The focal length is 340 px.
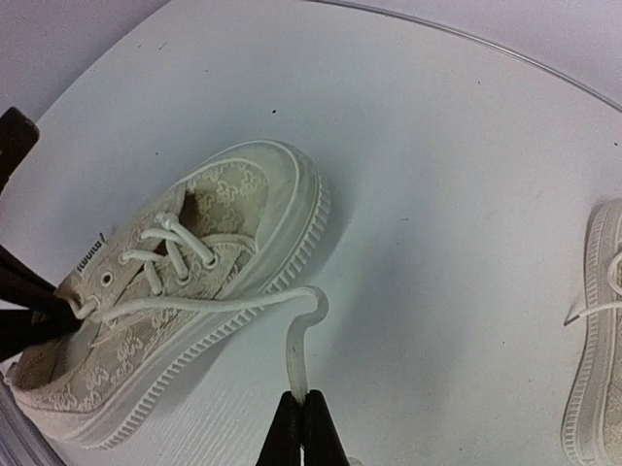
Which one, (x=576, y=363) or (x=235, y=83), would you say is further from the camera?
(x=235, y=83)

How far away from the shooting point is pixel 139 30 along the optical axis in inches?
20.69

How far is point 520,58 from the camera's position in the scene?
0.369 m

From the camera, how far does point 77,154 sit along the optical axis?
1.257 feet

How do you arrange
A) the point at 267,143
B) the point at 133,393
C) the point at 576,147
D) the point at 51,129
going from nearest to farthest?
the point at 133,393 < the point at 267,143 < the point at 576,147 < the point at 51,129

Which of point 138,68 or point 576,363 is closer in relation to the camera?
point 576,363

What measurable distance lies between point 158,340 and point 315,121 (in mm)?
274

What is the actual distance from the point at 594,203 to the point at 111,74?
71.1 cm

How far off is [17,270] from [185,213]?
0.114 m

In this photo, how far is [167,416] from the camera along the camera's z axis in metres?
0.232

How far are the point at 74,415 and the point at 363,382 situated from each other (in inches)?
7.65

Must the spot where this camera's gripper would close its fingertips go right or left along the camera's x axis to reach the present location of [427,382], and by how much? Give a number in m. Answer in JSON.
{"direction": "right", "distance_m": 0.090}

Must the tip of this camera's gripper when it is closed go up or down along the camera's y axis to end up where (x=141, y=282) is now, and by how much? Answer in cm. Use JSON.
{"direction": "up", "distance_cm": 2.6}

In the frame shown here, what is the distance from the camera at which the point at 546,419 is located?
7.53 inches

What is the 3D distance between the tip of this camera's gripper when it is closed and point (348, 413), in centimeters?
15.5

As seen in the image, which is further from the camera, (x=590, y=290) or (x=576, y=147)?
(x=576, y=147)

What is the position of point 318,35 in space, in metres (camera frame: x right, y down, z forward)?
(0.021, -0.284, 0.422)

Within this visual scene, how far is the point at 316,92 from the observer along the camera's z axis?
36.6cm

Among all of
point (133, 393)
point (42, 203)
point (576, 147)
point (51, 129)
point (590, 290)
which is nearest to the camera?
point (133, 393)

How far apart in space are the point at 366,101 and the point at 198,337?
11.95 inches

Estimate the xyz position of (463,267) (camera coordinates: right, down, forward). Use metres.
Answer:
(0.133, 0.028, 0.258)

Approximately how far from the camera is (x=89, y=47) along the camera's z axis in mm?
493

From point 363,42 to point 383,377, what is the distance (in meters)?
0.410

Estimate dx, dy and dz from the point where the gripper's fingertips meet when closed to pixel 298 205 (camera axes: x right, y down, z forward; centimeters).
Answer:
(-0.5, -6.6, 8.6)

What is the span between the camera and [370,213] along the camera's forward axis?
29.0 centimetres

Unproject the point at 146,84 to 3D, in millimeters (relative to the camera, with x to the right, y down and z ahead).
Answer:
(-233, -220, 425)

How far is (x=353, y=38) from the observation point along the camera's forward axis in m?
0.412
